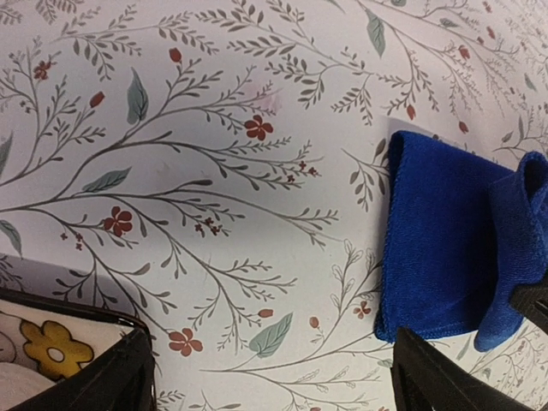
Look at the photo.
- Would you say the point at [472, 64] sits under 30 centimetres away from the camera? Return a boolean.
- True
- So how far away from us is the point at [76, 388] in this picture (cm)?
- 5.2 centimetres.
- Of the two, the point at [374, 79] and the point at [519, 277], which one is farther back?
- The point at [374, 79].
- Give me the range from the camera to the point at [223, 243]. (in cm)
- 15.2 centimetres.
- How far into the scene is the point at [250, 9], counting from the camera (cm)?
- 15.4 centimetres.
